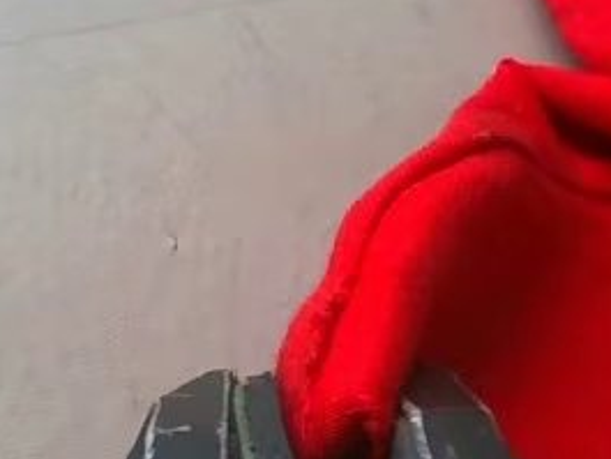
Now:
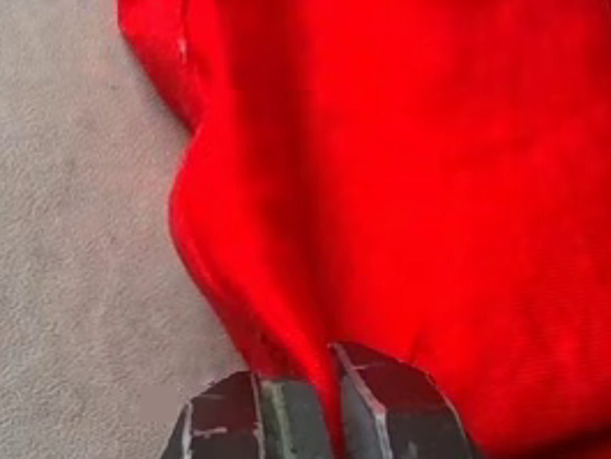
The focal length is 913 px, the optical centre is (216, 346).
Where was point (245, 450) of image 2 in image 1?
on the gripper
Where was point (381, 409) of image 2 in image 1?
on the gripper
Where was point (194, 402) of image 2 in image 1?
on the gripper
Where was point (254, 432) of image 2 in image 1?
on the gripper
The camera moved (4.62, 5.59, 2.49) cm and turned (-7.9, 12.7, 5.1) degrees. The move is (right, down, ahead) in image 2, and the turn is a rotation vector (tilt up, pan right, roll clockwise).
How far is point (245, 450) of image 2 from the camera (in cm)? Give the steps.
Same point in image 1: it moves with the camera, so can't triangulate
Estimated depth ~ 7.3 cm
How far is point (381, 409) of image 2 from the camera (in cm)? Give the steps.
Same point in image 1: it moves with the camera, so can't triangulate
Estimated depth ~ 7.6 cm
